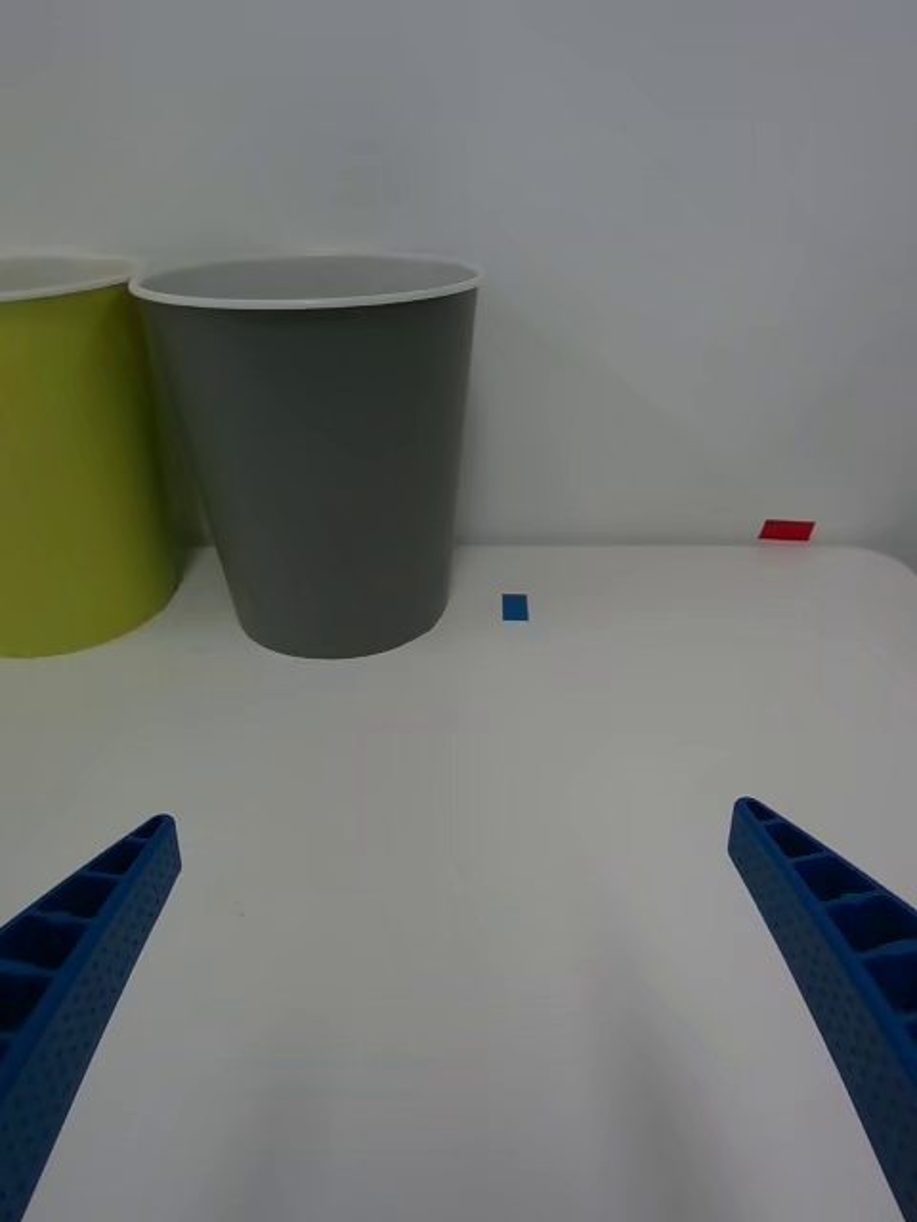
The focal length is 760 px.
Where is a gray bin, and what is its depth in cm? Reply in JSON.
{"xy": [325, 457], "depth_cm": 42.6}
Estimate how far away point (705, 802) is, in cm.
37.7
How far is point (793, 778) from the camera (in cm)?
38.7
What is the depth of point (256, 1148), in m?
0.267
